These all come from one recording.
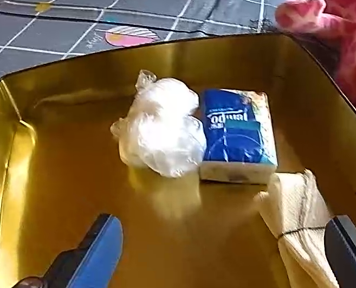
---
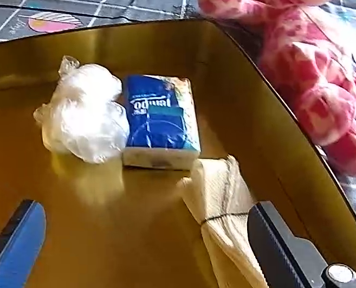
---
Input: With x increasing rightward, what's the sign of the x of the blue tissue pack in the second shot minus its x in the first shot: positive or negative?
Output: negative
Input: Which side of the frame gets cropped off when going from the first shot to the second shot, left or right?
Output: left
